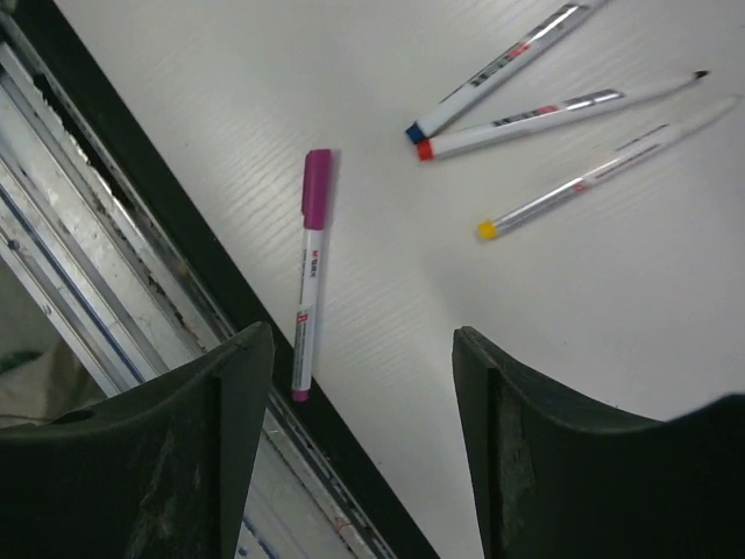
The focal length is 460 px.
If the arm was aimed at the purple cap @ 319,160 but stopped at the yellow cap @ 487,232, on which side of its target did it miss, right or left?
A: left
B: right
B
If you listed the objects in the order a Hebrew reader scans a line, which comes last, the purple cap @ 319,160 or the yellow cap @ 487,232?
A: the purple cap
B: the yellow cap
A
